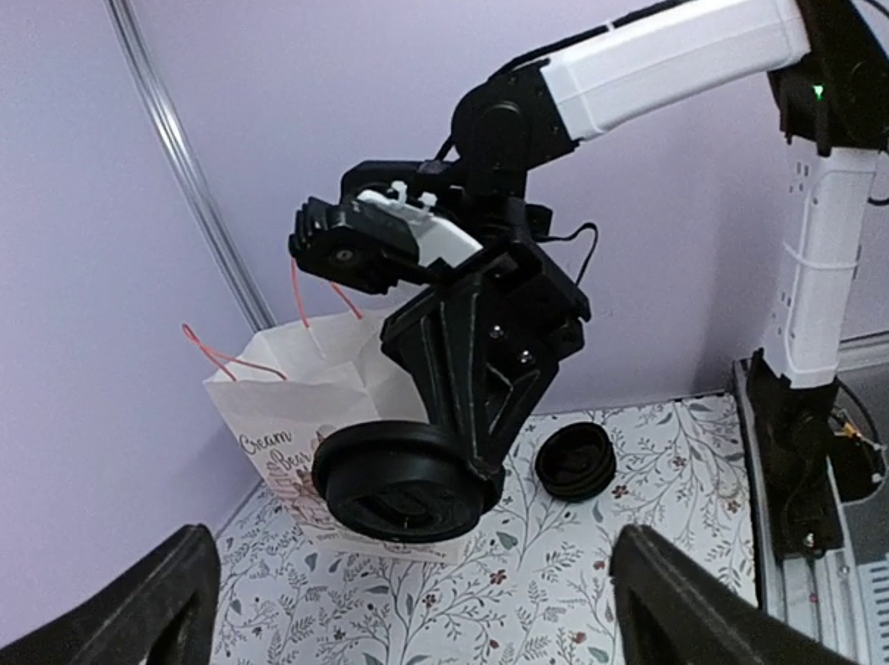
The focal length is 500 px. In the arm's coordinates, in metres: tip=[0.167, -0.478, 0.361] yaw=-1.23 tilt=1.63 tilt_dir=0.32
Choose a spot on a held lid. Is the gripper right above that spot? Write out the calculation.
Held lid: at (397, 480)
Where the gripper would land: below the picture
Gap right in the picture ≈ -0.023 m
Gap up in the picture ≈ 0.078 m
Picture right, in the arm's axes = (cos(yaw), sin(yaw)) = (cos(-1.23), sin(-1.23)) = (0.334, -0.942)
Picture up, in the arm's axes = (-sin(yaw), cos(yaw)) = (0.942, 0.334)
Move = gap right * picture right + gap up * picture up = -0.023 * (0.334, -0.942) + 0.078 * (0.942, 0.334) = (0.066, 0.048) m
New position = tip + move = (0.167, -0.478) + (0.066, 0.048) = (0.233, -0.430) m
Length of the move = sqrt(0.066^2 + 0.048^2) = 0.082 m
Lined up (within 0.02 m)? 0.082 >= 0.02, so no
